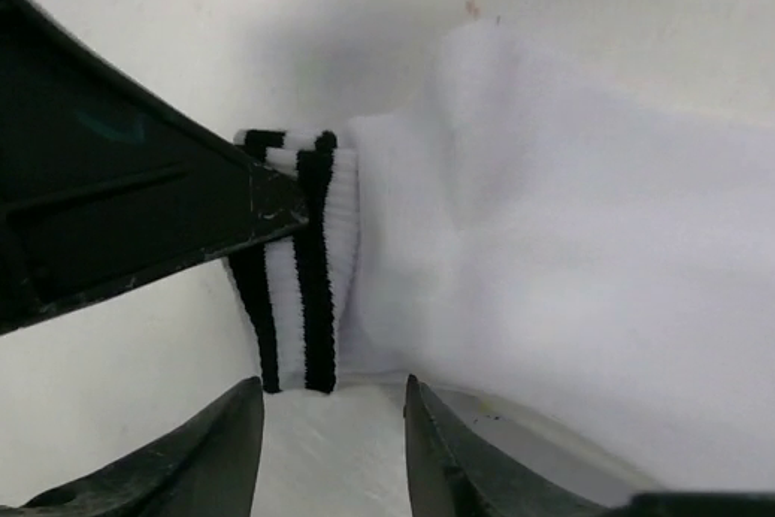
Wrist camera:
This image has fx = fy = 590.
> Does the claw lie to the left of the white ribbed fabric sock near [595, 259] here?
Yep.
> Where is the black strip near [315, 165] vertically in the frame compared to the white ribbed fabric sock, up or down?
up
> Which way must the white ribbed fabric sock move to reach the black strip, left or right?
left
